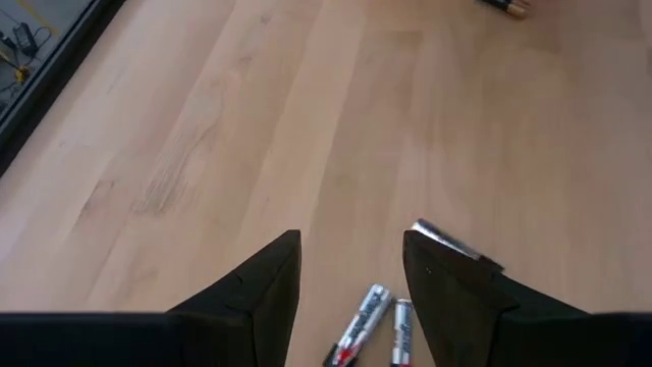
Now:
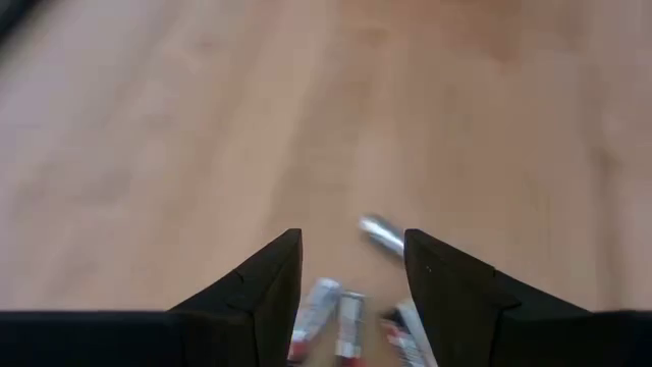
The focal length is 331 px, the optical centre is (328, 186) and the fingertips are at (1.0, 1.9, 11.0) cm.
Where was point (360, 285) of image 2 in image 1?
[407, 291]
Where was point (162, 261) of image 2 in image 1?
[214, 268]
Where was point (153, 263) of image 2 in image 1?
[206, 270]
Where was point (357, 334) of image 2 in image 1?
[404, 341]
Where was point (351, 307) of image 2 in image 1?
[400, 313]
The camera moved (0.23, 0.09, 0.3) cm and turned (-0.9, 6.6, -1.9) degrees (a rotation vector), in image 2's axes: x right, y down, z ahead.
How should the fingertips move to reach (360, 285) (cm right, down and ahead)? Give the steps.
In image 1: (407, 291)
Lens distortion: small
With the camera's turn undone = (407, 291) rotated by (0.9, -6.6, 1.9) degrees = (364, 285)
Parallax in x = 364 - 360 = 4 px, too small to triangulate
Depth: about 18.0 cm
Right of the camera = (x - centre x) * depth / focal length = (360 - 328) * 18.0 / 331 = 1.7 cm
Down from the camera = (y - centre y) * depth / focal length = (285 - 186) * 18.0 / 331 = 5.4 cm
Offset = (right, down, depth) - fingertips = (1.7, 5.4, 18.0) - (1.0, 1.9, 11.0) = (0.7, 3.5, 7.0) cm
Between the fingers? no
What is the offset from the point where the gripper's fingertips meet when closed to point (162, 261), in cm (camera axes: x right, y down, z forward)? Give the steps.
In image 1: (214, 268)
Lens distortion: small
With the camera's turn undone = (214, 268) rotated by (0.9, -6.6, 1.9) degrees = (167, 262)
Parallax in x = 167 - 162 = 5 px, too small to triangulate
Depth: about 19.9 cm
Right of the camera = (x - centre x) * depth / focal length = (162 - 328) * 19.9 / 331 = -10.0 cm
Down from the camera = (y - centre y) * depth / focal length = (261 - 186) * 19.9 / 331 = 4.5 cm
Offset = (right, down, depth) - fingertips = (-10.0, 4.5, 19.9) - (1.0, 1.9, 11.0) = (-11.0, 2.6, 8.9) cm
Between the fingers? no
